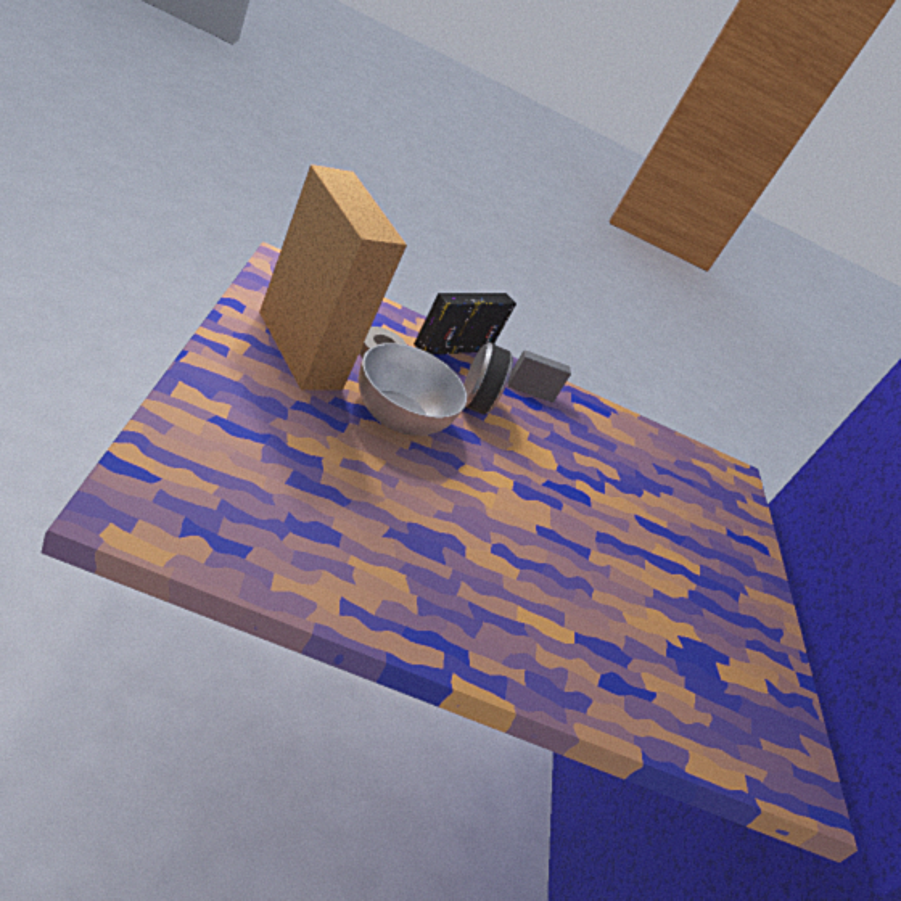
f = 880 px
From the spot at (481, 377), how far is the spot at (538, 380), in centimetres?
15
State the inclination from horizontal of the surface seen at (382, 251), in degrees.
89
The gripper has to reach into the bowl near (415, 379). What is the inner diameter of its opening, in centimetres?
12
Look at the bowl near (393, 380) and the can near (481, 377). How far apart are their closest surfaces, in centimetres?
2
